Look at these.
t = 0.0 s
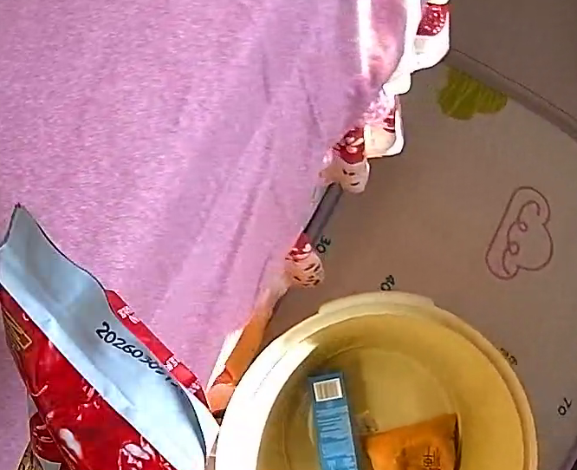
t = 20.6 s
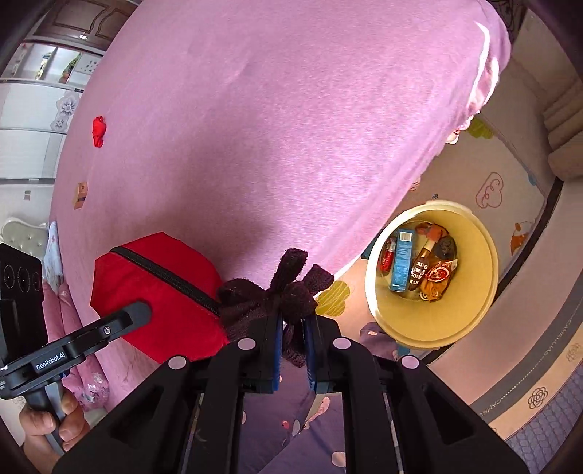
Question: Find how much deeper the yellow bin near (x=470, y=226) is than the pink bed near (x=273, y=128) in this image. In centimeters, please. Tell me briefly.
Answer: About 15.8 cm further away.

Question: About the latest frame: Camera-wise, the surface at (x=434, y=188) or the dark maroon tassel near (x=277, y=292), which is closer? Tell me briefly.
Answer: The dark maroon tassel near (x=277, y=292) is nearer.

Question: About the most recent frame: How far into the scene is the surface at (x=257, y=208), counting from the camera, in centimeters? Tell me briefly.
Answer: It's about 19.8 cm away.

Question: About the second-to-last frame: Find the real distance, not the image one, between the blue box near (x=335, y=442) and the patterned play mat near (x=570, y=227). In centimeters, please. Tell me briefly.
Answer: About 45.6 cm.

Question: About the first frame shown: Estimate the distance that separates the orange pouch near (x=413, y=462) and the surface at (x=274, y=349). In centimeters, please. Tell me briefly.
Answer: Looks like 29.3 cm.

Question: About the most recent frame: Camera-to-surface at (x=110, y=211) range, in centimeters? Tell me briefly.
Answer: Looks like 35.9 cm.

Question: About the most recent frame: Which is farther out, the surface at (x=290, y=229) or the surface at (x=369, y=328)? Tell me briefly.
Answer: The more distant is the surface at (x=369, y=328).

